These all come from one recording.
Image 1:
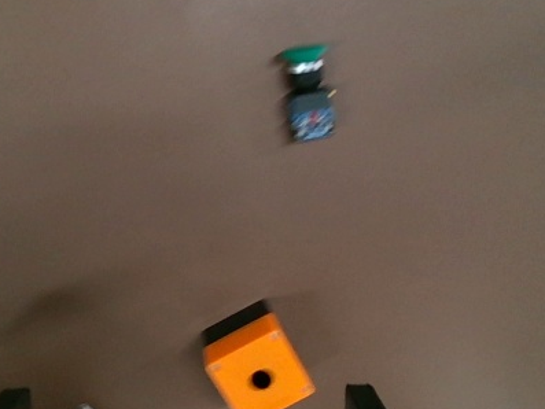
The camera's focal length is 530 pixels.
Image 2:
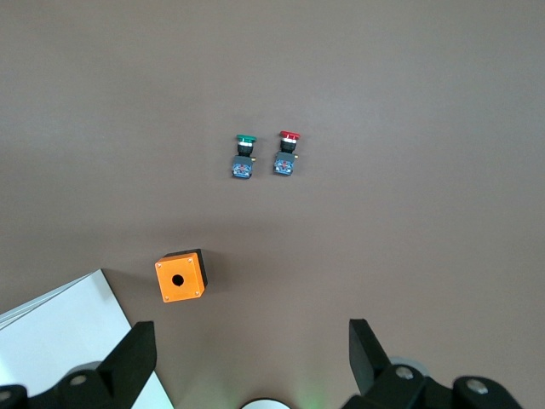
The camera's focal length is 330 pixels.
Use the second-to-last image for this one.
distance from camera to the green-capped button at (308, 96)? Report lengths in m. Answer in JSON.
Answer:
{"answer_m": 0.457}
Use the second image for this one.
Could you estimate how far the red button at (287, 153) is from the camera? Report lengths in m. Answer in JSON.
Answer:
{"answer_m": 0.607}
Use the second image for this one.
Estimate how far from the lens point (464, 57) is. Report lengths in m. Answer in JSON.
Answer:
{"answer_m": 0.598}
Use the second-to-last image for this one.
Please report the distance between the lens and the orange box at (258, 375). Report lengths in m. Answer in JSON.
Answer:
{"answer_m": 0.494}
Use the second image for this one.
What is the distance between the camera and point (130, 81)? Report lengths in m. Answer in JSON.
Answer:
{"answer_m": 0.618}
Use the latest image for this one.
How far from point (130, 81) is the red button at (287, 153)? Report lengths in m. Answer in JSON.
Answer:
{"answer_m": 0.327}
